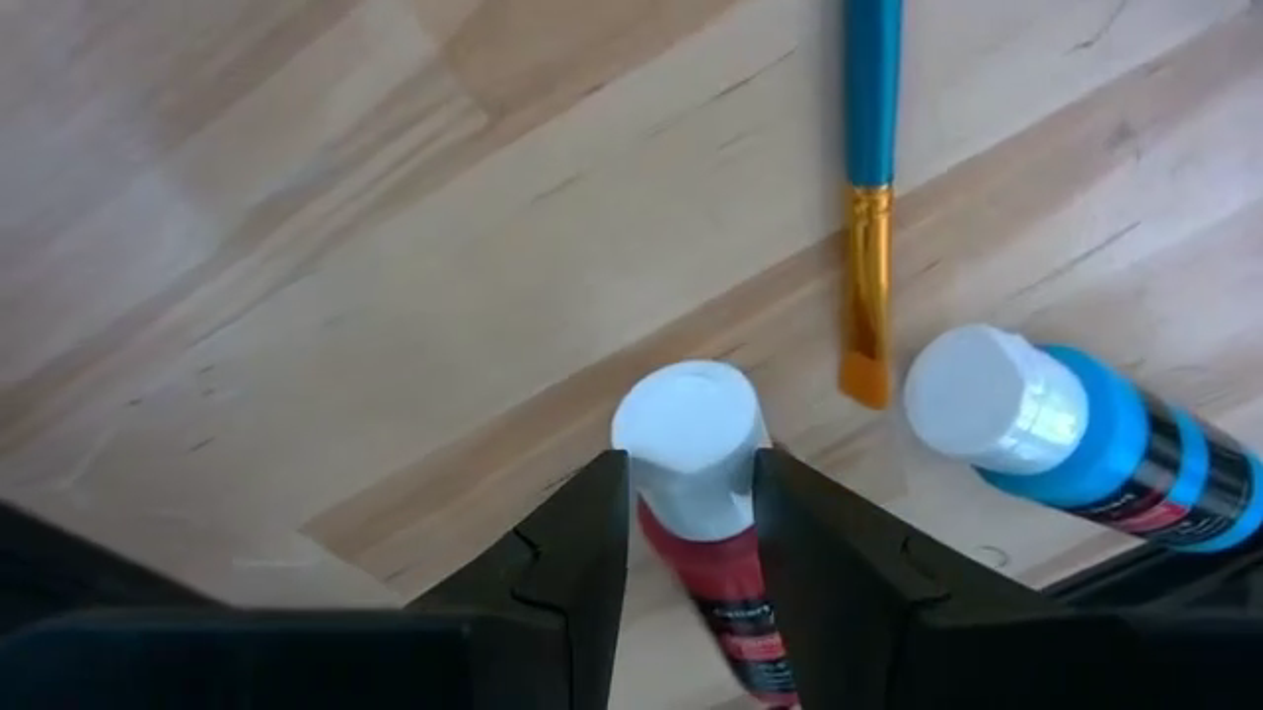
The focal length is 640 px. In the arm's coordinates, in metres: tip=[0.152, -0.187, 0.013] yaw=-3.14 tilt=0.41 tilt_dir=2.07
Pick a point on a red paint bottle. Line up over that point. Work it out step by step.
Red paint bottle: at (701, 513)
Going straight down, the gripper lands at: (696, 472)
Offset right in the image ≈ 0.000 m
Offset up in the image ≈ -0.005 m
Image right, in the arm's axes = (cos(yaw), sin(yaw)) = (cos(-3.14), sin(-3.14)) = (-1.000, -0.002)
Image up, in the arm's axes = (-sin(yaw), cos(yaw)) = (0.002, -1.000)
Move = offset right × image right + offset up × image up = 0.000 × (-1.000, -0.002) + (-0.005) × (0.002, -1.000) = (0.000, 0.005) m
Target = tip + move = (0.152, -0.187) + (0.000, 0.005) = (0.152, -0.182) m
Length of the move = √(0.000² + 0.005²) = 0.005 m
Lined up before the move (within 0.02 m)? 0.005 < 0.02, so yes
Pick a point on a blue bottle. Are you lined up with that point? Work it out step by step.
Blue bottle: at (1076, 444)
Going straight down, the gripper lands at: (696, 472)
Offset right in the image ≈ 0.077 m
Offset up in the image ≈ -0.007 m (measured parallel to the ground, though from here the point appears above the landing spot)
Image right, in the arm's axes = (cos(yaw), sin(yaw)) = (cos(-3.14), sin(-3.14)) = (-1.000, -0.002)
Image up, in the arm's axes = (-sin(yaw), cos(yaw)) = (0.002, -1.000)
Move = offset right × image right + offset up × image up = 0.077 × (-1.000, -0.002) + (-0.007) × (0.002, -1.000) = (-0.077, 0.007) m
Target = tip + move = (0.152, -0.187) + (-0.077, 0.007) = (0.075, -0.180) m
Length of the move = √((-0.077)² + 0.007²) = 0.077 m
Lined up (within 0.02 m)? 0.077 ≥ 0.02, so no
